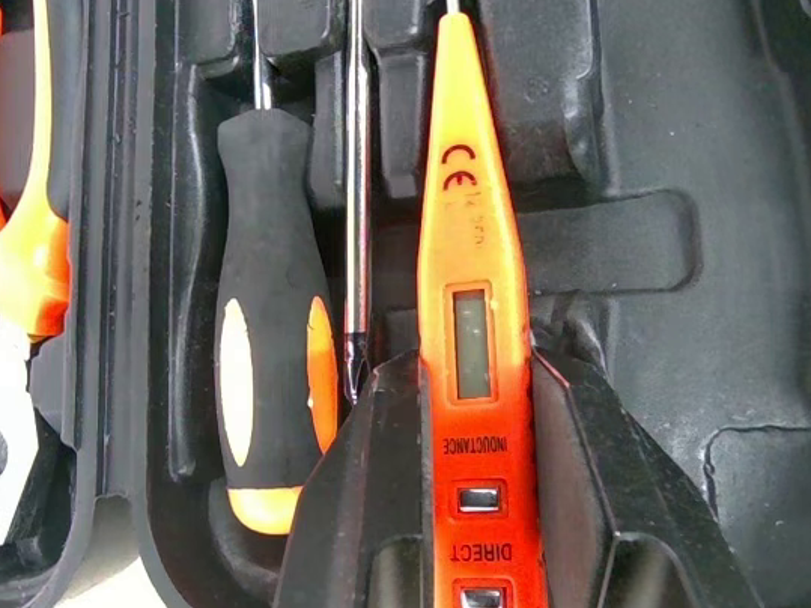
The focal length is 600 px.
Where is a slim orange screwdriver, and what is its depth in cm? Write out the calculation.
Position in the image: (473, 307)
Endpoints: (418, 318), (526, 313)
Apparent size = sqrt((526 - 418)^2 + (318 - 313)^2) = 108 px
Actual size ≈ 1.7 cm
Depth = focal length * actual size / apparent size = 600 * 1.7 / 108 = 9.4 cm
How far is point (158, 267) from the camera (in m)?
0.118
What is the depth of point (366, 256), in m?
0.114
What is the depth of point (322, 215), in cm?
12.0
